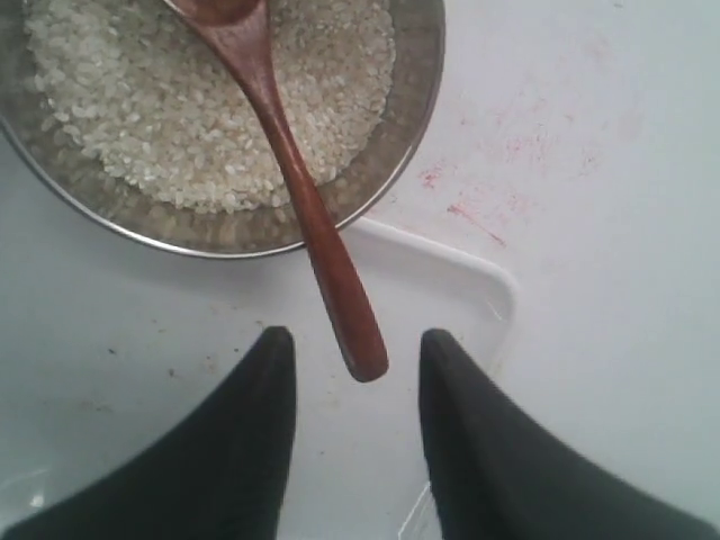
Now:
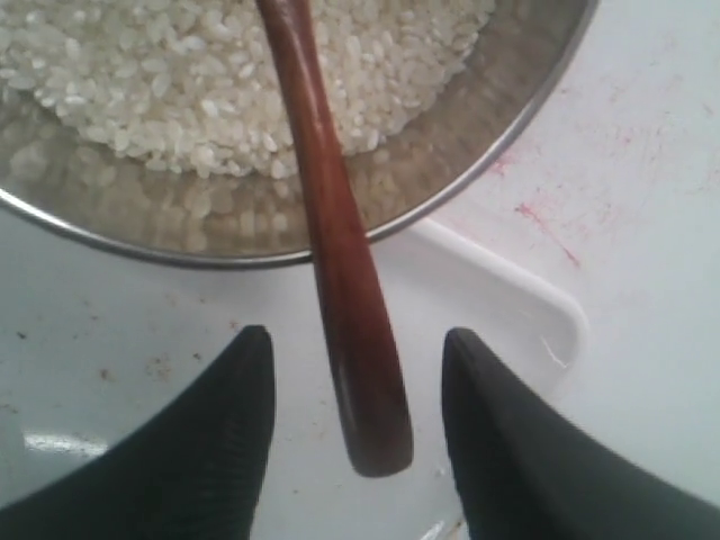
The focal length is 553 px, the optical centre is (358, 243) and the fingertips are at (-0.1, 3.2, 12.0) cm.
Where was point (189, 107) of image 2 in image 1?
[217, 171]
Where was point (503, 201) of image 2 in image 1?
[438, 206]
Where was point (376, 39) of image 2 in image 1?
[323, 113]
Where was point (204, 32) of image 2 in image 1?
[221, 126]
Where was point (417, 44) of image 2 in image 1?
[349, 111]
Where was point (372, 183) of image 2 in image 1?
[338, 201]
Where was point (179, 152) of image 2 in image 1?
[214, 199]
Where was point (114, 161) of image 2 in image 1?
[174, 212]
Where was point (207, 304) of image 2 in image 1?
[239, 310]
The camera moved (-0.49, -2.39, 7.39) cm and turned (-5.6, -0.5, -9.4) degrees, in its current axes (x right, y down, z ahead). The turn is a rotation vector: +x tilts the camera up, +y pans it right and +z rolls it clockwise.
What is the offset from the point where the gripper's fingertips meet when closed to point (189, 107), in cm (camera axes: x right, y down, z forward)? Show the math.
Match in image 1: (217, 171)
Lens distortion: small
With the camera's turn undone = (217, 171) rotated by (5.6, 0.5, 9.4) degrees = (238, 93)
Disparity in x = 238 - 189 = 49 px
Pixels from centre = 238 - 358 = -120 px
Depth = (focal length · move right - pixels from centre · move ahead) / disparity = (553 · (-0.49) - (-120) · 7.39) / 49 = (-270.97 - (-886.8)) / 49 = 615.83 / 49 = 12.6 cm
Right of the camera = (x - centre x) · depth / focal length = (189 - 358) · 12.6 / 553 = -3.9 cm
Down from the camera = (y - centre y) · depth / focal length = (107 - 243) · 12.6 / 553 = -3.1 cm
From the fingertips = (right, down, depth) - fingertips = (-3.9, -3.1, 12.6) - (-0.1, 3.2, 12.0) = (-3.8, -6.3, 0.6) cm
Between the fingers? no
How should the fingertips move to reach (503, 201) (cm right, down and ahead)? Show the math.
Match in image 1: (438, 206)
Lens distortion: small
With the camera's turn undone = (438, 206) rotated by (5.6, 0.5, 9.4) degrees = (453, 166)
Disparity in x = 453 - 503 = -50 px
Pixels from centre = 453 - 358 = 95 px
Depth = (focal length · move right - pixels from centre · move ahead) / disparity = (553 · (-0.49) - 95 · 7.39) / (-50) = (-270.97 - 702.05) / (-50) = -973.02 / (-50) = 19.5 cm
Right of the camera = (x - centre x) · depth / focal length = (503 - 358) · 19.5 / 553 = 5.1 cm
Down from the camera = (y - centre y) · depth / focal length = (201 - 243) · 19.5 / 553 = -1.5 cm
From the fingertips = (right, down, depth) - fingertips = (5.1, -1.5, 19.5) - (-0.1, 3.2, 12.0) = (5.2, -4.7, 7.5) cm
Between the fingers? no
